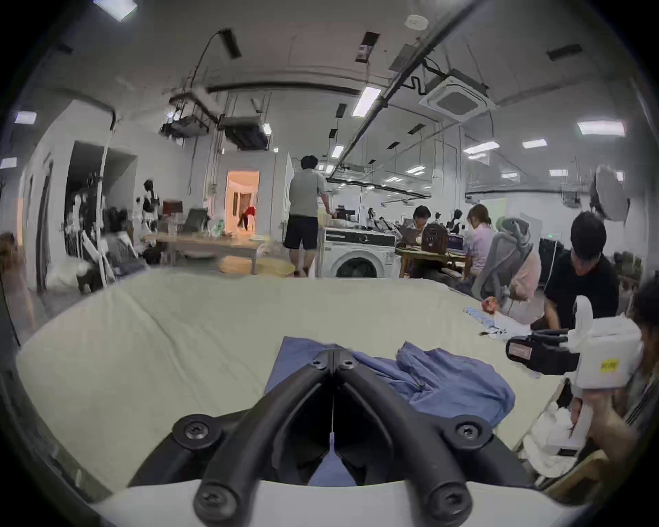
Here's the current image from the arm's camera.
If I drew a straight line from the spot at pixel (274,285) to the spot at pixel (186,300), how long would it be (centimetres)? It comes to 43.9 centimetres.
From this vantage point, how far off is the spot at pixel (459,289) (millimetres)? It's 1424 millimetres away.
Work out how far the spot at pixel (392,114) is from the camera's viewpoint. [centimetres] 550.7 centimetres.
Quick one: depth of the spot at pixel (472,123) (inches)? 173.9 inches from the camera.
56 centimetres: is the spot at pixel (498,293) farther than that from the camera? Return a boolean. true
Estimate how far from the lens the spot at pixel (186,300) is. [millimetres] Roughly 622 millimetres.
